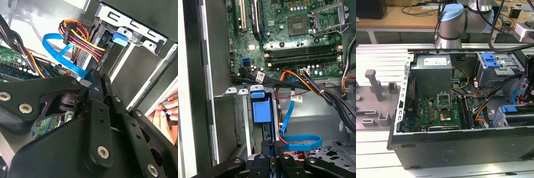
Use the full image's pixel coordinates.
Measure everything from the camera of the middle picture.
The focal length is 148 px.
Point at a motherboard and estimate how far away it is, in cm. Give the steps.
Location: (292, 33)
Endpoints: (228, 39), (341, 39)
Size in pixels = 341 - 228 = 113 px
True size ≈ 24.7 cm
Distance from the camera = focal length · true size / size in pixels = 148 · 24.7 / 113 = 32.4 cm
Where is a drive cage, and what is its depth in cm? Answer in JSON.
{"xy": [241, 122], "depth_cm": 35.0}
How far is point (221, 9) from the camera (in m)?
0.311
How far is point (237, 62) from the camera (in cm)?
33.6
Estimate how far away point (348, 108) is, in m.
0.236
